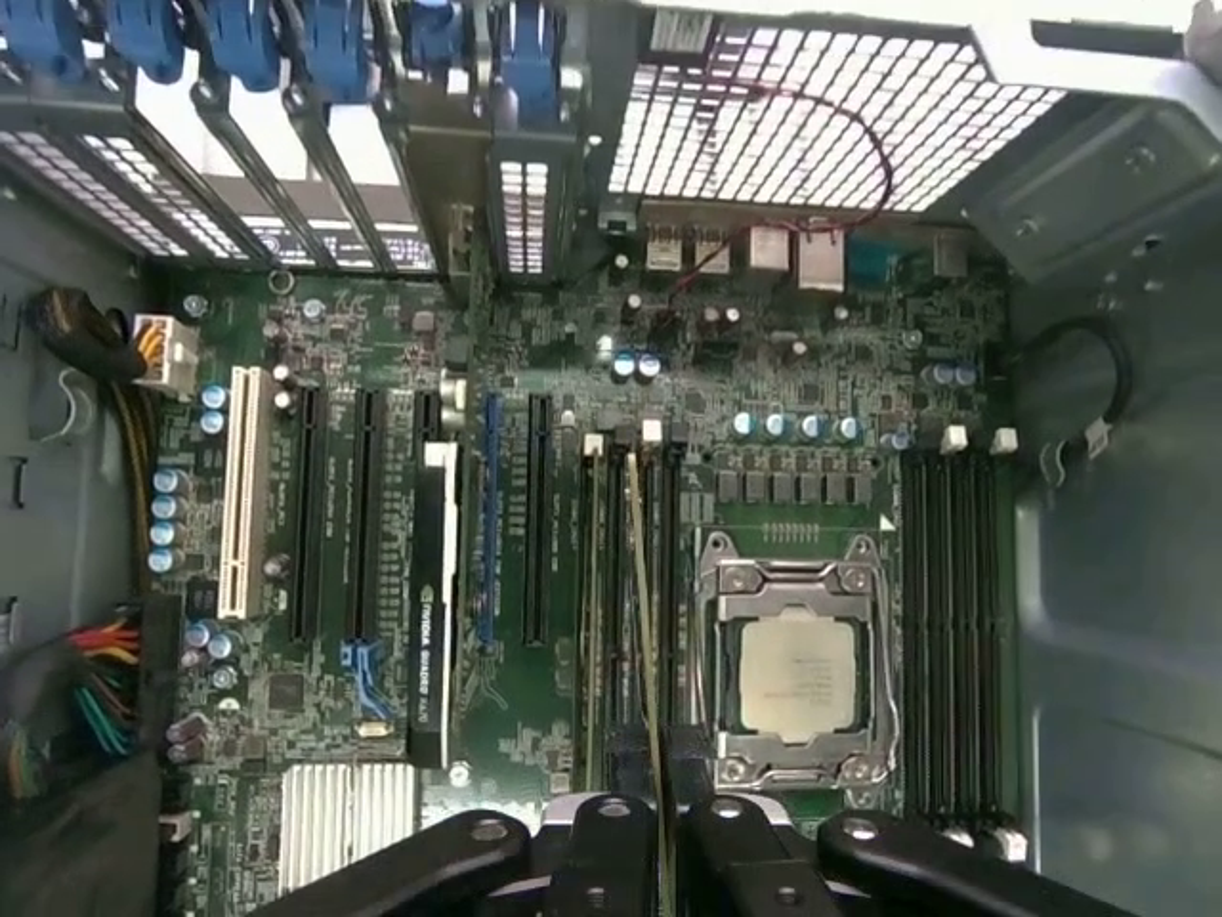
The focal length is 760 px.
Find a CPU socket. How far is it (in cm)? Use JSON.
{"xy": [799, 660], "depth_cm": 27.5}
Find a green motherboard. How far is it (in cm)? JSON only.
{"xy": [783, 400], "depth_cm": 29.1}
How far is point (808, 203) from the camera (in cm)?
25.6
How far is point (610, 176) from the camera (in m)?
0.24
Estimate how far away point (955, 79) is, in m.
0.18
